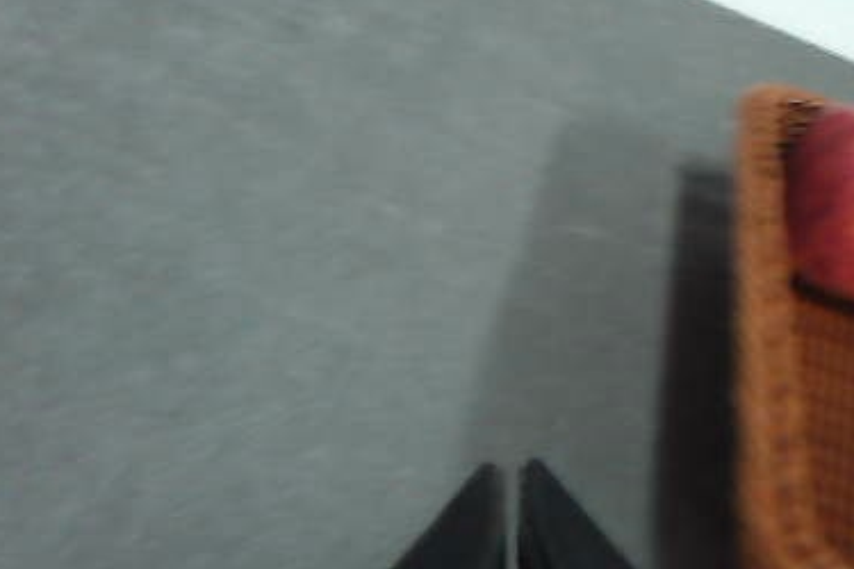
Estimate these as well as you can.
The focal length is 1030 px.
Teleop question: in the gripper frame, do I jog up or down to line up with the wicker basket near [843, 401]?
Move the gripper down.
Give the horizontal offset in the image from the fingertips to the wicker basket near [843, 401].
Just about 11.4 cm to the right.
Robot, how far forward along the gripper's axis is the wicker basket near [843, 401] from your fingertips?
It's 21.4 cm.
